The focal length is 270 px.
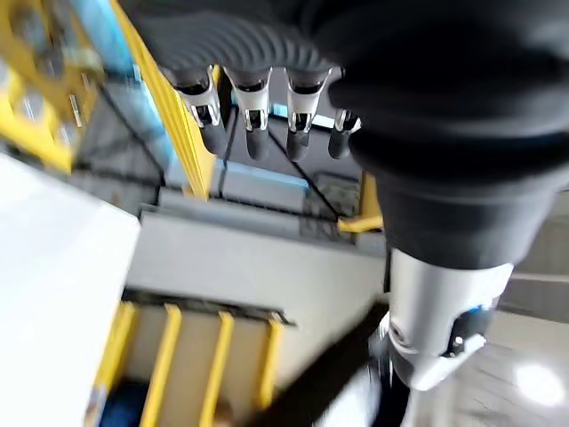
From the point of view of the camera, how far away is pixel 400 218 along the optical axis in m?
0.085

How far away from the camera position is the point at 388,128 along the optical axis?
63mm

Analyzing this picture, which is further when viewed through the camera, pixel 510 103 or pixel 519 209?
pixel 519 209

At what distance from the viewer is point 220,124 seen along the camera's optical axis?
0.157 meters

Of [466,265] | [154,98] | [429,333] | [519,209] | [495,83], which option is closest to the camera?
[495,83]

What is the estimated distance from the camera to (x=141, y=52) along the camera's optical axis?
40.3cm

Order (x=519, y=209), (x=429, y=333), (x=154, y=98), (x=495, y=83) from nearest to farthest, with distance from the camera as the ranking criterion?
(x=495, y=83) < (x=519, y=209) < (x=429, y=333) < (x=154, y=98)

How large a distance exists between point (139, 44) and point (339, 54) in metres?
0.467

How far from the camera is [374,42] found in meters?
0.050

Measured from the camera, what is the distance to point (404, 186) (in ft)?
0.222

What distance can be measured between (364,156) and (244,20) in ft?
0.142

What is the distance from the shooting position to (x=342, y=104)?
6.7 centimetres

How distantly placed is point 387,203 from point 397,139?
0.024 metres

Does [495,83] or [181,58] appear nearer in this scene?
[495,83]

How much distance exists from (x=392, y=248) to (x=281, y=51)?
87 mm

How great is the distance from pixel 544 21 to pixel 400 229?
62 mm

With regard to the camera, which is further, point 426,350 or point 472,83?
point 426,350

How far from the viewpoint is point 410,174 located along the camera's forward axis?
6.4 centimetres

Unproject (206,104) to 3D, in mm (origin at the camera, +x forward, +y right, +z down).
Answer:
(135, -44, -59)

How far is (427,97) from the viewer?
0.166 feet

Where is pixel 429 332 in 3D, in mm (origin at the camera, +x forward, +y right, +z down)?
(150, 77, 62)

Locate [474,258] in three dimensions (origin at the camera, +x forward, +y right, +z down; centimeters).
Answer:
(9.2, 6.2, 1.3)

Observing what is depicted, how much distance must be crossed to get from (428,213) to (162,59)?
0.309 ft
